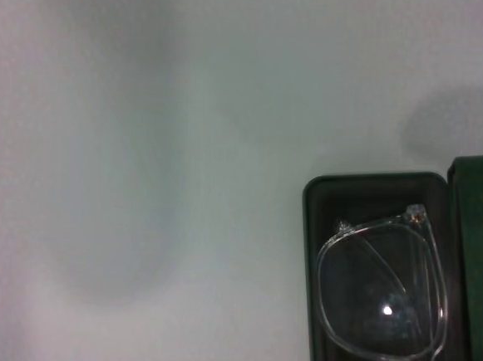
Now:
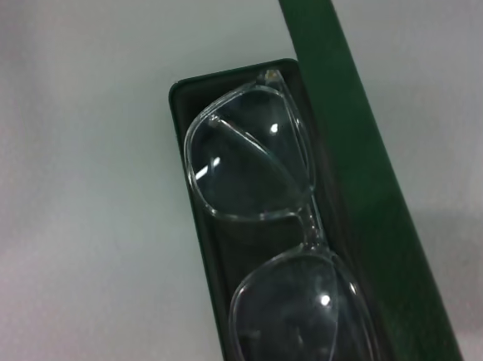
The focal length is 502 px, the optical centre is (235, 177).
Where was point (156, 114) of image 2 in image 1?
[286, 195]
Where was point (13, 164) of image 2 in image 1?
[149, 221]
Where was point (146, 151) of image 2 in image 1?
[271, 231]
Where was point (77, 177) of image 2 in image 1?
[205, 244]
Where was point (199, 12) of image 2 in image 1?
[344, 87]
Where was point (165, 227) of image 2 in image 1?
[280, 310]
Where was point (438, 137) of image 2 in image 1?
out of view
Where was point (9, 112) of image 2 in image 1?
[148, 166]
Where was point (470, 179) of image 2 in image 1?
out of view
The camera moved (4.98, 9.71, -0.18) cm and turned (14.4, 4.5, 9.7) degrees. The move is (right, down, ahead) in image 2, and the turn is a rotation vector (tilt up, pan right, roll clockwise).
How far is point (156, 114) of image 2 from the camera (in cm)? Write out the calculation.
In image 1: (286, 195)
Lens distortion: small
Without the rotation = (286, 195) rotated by (-14.4, -4.5, -9.7) degrees = (261, 318)
Parallax in y = 318 − 114 = 204 px
Pixels from centre = 318 − 177 = 141 px
Depth = (focal length × move down − pixels from centre × move ahead) / parallax = (502 × 9.71 − 141 × (-0.18)) / 204 = (4874.42 − (-25.38)) / 204 = 4899.8 / 204 = 24.0 cm
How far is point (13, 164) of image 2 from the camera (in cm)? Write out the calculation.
In image 1: (149, 221)
Lens distortion: small
Without the rotation = (149, 221) rotated by (-14.4, -4.5, -9.7) degrees = (122, 374)
Parallax in y = 374 − 164 = 210 px
Pixels from centre = 374 − 177 = 197 px
Depth = (focal length × move down − pixels from centre × move ahead) / parallax = (502 × 9.71 − 197 × (-0.18)) / 210 = (4874.42 − (-35.46)) / 210 = 4909.88 / 210 = 23.4 cm
